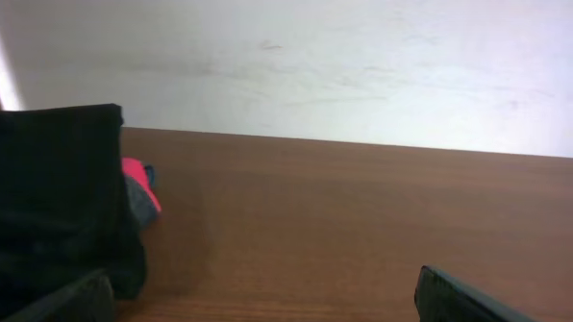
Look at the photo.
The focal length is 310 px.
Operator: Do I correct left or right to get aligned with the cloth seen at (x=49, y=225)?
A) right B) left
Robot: B) left
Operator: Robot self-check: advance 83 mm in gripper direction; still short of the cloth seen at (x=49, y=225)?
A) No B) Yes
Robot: B) Yes
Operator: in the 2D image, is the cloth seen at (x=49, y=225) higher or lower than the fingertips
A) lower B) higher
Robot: B) higher
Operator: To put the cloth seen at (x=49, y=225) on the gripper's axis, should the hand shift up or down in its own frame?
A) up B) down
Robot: B) down
